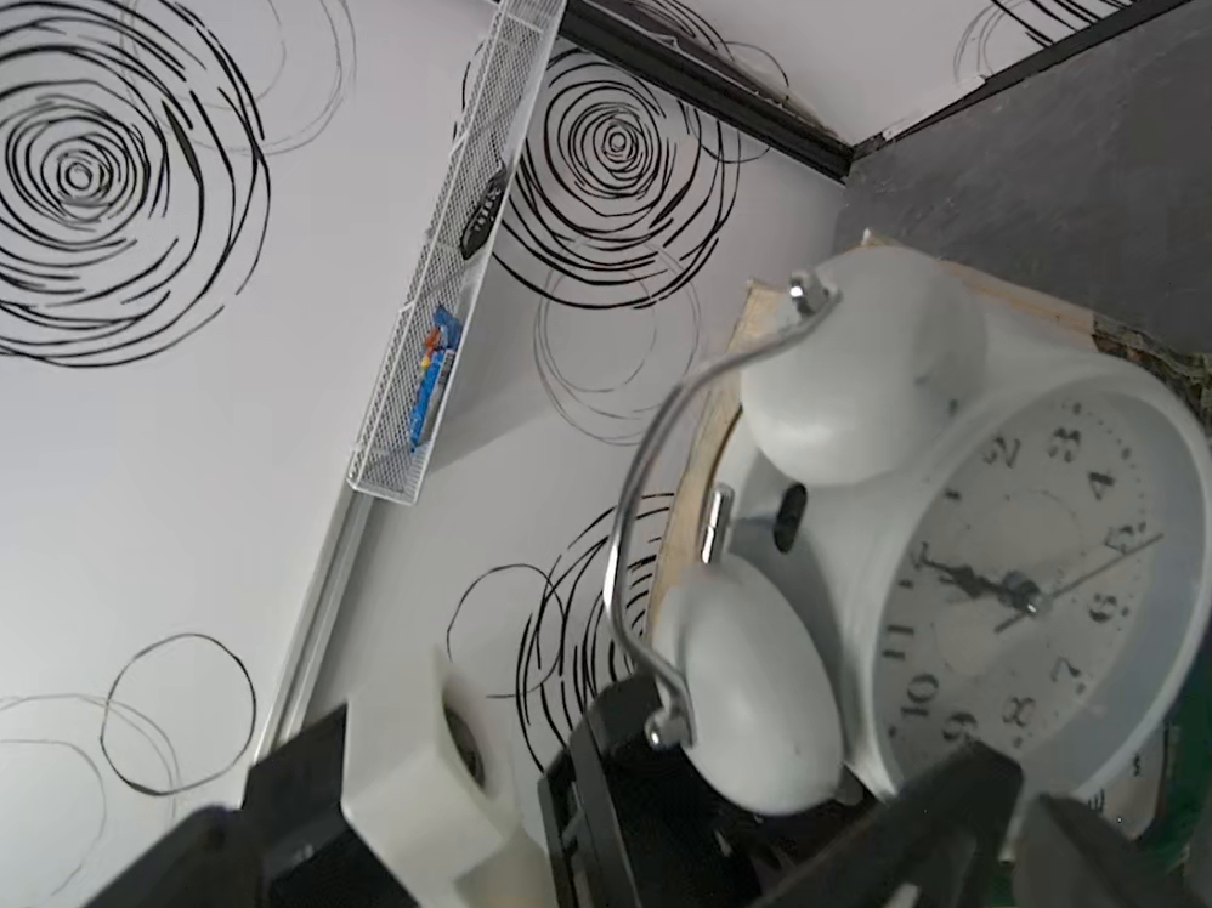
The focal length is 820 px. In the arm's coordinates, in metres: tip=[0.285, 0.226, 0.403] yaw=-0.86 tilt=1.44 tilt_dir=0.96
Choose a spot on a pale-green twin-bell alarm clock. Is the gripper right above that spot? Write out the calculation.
Pale-green twin-bell alarm clock: at (1053, 560)
Spot straight below the gripper: right of the picture
Offset right in the picture ≈ 0.002 m
Offset up in the picture ≈ 0.071 m
Picture right, in the arm's axes = (cos(yaw), sin(yaw)) = (cos(-0.86), sin(-0.86)) = (0.652, -0.758)
Picture up, in the arm's axes = (-sin(yaw), cos(yaw)) = (0.758, 0.652)
Move = offset right × picture right + offset up × picture up = 0.002 × (0.652, -0.758) + 0.071 × (0.758, 0.652) = (0.055, 0.045) m
Target = tip + move = (0.285, 0.226) + (0.055, 0.045) = (0.340, 0.271) m
Distance to move = √(0.055² + 0.045²) = 0.071 m
Lined up (within 0.02 m)? 0.071 ≥ 0.02, so no
